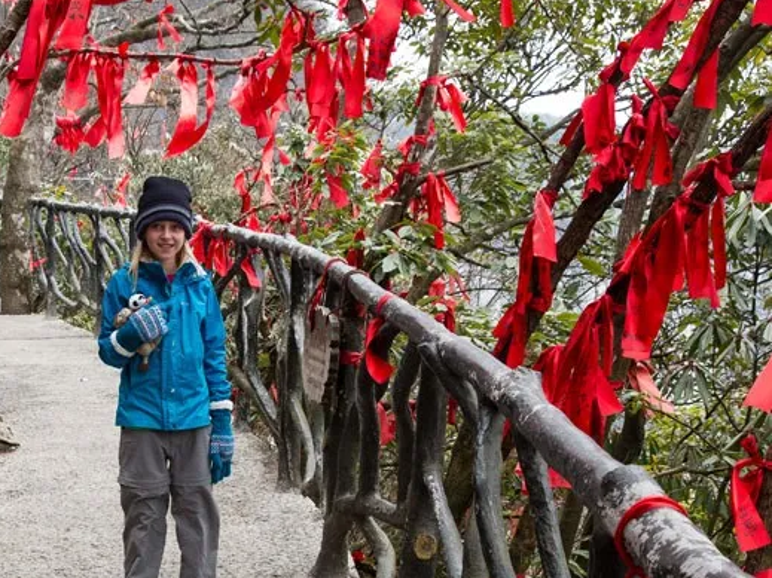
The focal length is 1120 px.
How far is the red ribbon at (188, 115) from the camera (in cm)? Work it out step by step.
Edges: (188, 58), (175, 157)
Real size: about 34.7 cm
Size in pixels = sqrt((188 - 175)^2 + (157 - 58)^2) = 100 px
Distance = focal length * real size / size in pixels = 1120 * 34.7 / 100 = 388.6 cm
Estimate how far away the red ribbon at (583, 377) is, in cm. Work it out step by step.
Edges: (590, 303), (600, 443)
Real size: about 30.3 cm
Size in pixels = sqrt((600 - 590)^2 + (443 - 303)^2) = 140 px
Distance = focal length * real size / size in pixels = 1120 * 30.3 / 140 = 242.4 cm
